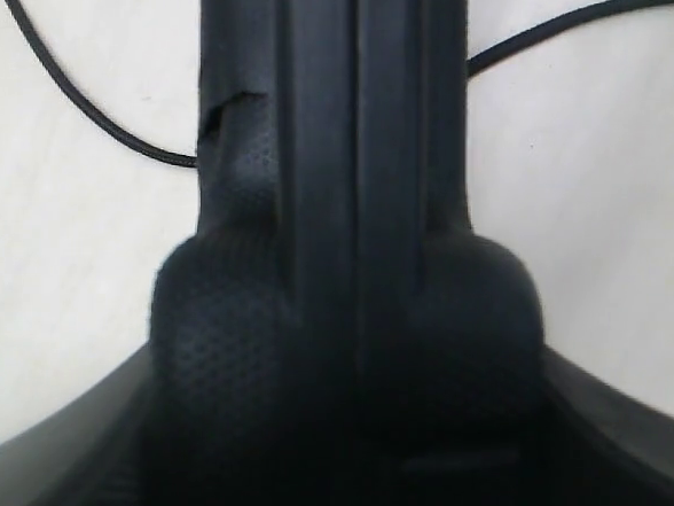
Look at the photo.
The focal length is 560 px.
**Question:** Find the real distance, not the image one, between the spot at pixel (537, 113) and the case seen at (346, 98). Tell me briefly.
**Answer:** Close to 22.2 cm.

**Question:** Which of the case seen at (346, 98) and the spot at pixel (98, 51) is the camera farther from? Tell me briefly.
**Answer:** Farther: the spot at pixel (98, 51)

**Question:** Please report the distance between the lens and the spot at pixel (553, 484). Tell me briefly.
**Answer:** Depth: 8.2 cm.

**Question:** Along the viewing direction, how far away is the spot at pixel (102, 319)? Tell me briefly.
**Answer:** About 31.7 cm.

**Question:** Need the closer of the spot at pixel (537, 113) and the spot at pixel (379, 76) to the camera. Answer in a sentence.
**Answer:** Pretty sure it's the spot at pixel (379, 76).

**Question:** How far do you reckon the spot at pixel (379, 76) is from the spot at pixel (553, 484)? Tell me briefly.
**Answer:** 6.1 cm

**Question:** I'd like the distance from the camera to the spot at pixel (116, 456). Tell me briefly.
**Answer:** About 7.5 cm.

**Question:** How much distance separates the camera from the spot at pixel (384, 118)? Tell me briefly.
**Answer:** Around 7.2 cm.

